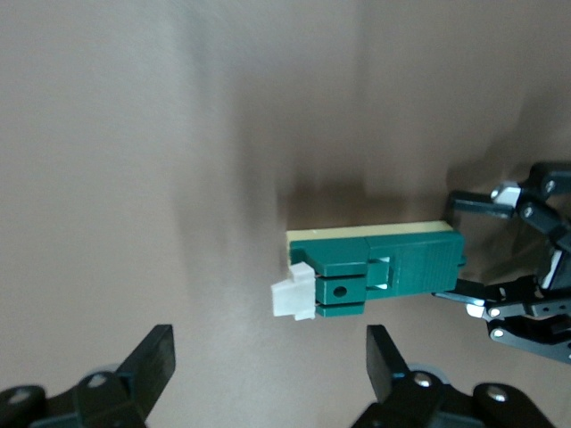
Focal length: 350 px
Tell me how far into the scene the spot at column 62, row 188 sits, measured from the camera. approx. 22.0 centimeters
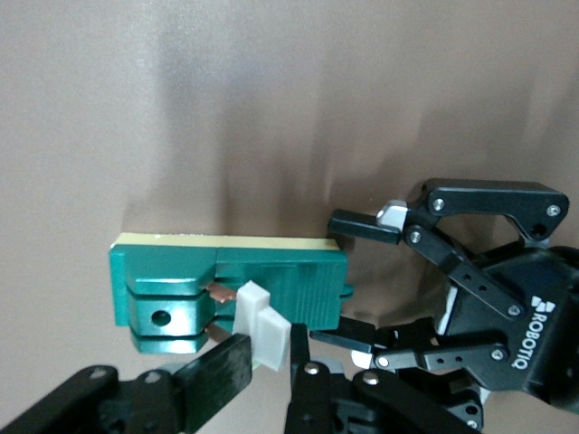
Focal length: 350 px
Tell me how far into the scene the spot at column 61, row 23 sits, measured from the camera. approx. 15.3 centimeters
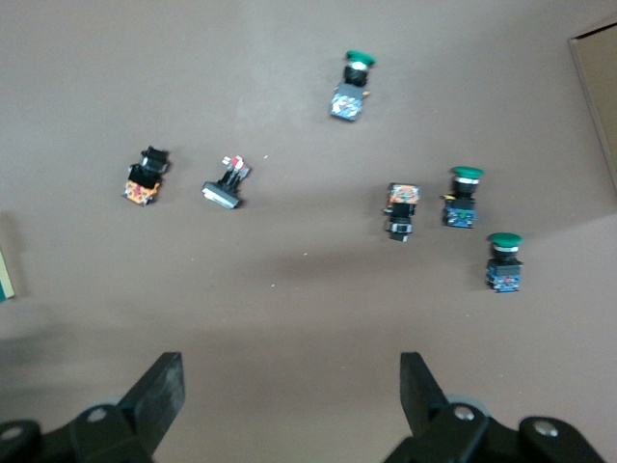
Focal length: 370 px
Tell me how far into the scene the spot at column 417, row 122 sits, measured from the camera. approx. 48.3 centimeters
